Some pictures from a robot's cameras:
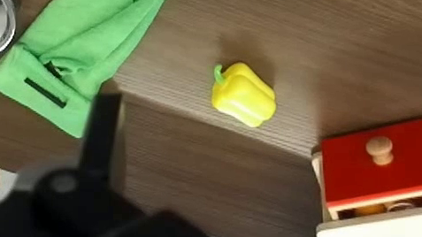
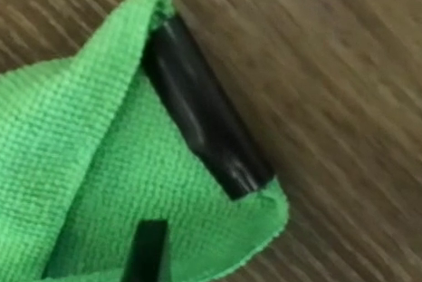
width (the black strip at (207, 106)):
15 millimetres.
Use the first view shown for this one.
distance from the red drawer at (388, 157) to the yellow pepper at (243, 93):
151 millimetres.
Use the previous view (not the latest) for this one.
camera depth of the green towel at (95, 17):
621 millimetres.
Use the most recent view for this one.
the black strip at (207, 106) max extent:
49 millimetres.
